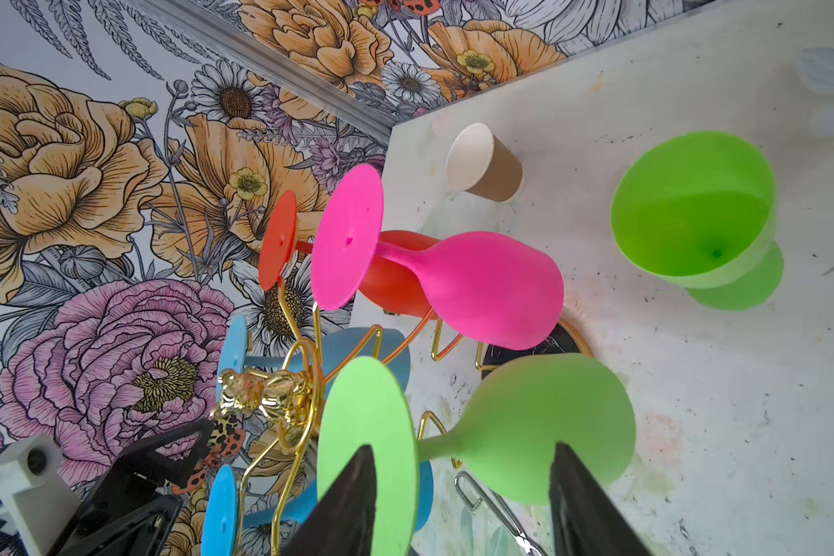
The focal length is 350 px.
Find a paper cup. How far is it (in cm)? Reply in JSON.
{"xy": [484, 171], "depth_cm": 43.9}
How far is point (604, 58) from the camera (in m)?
0.451
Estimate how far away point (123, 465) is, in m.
0.339
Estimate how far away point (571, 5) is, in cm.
43.3
